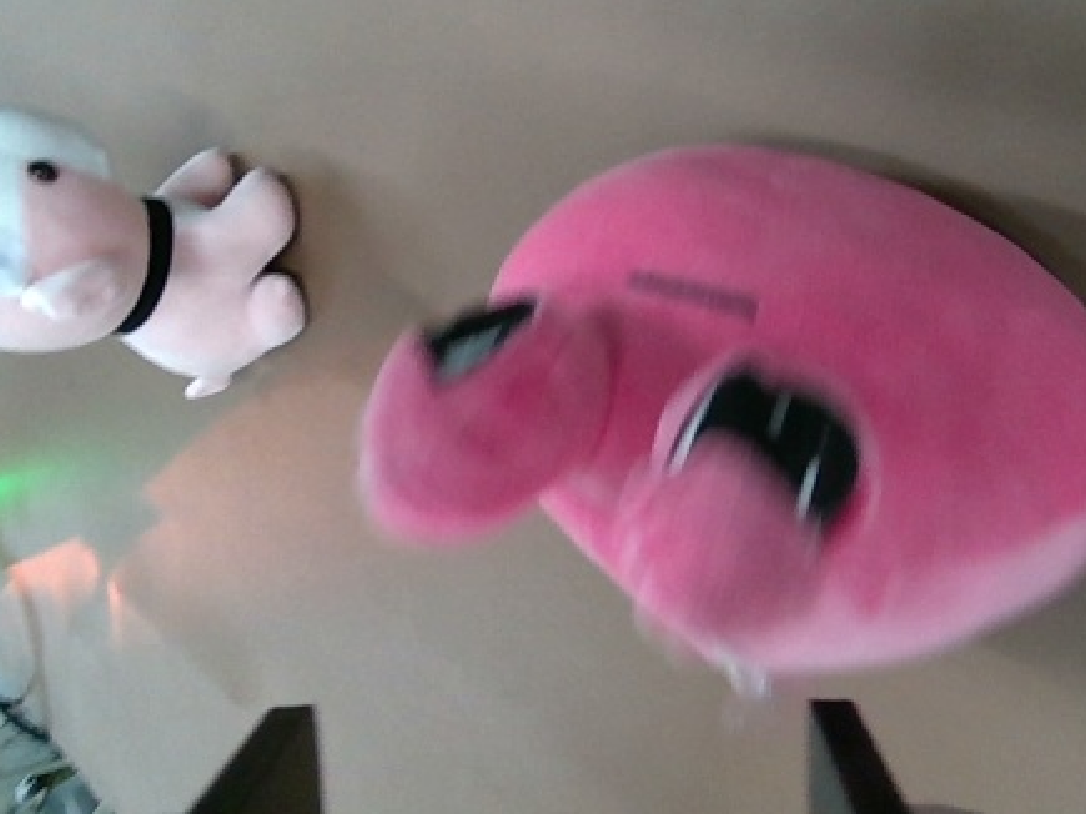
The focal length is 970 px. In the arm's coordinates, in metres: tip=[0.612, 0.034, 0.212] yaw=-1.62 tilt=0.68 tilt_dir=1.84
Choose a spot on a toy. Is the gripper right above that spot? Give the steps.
Toy: pixel (13, 238)
Where the gripper would land: (969, 399)
Offset right in the image: about -0.363 m
Offset up in the image: about 0.040 m
Image right, in the arm's axes = (cos(yaw), sin(yaw)) = (cos(-1.62), sin(-1.62)) = (-0.049, -0.999)
Image up, in the arm's axes = (-sin(yaw), cos(yaw)) = (0.999, -0.049)
Move = offset right * image right + offset up * image up = -0.363 * (-0.049, -0.999) + 0.040 * (0.999, -0.049) = (0.058, 0.361) m
Target = tip + move = (0.612, 0.034) + (0.058, 0.361) = (0.670, 0.395) m
Length of the move = sqrt(0.058^2 + 0.361^2) = 0.366 m
Lined up (within 0.02 m)? 0.366 >= 0.02, so no
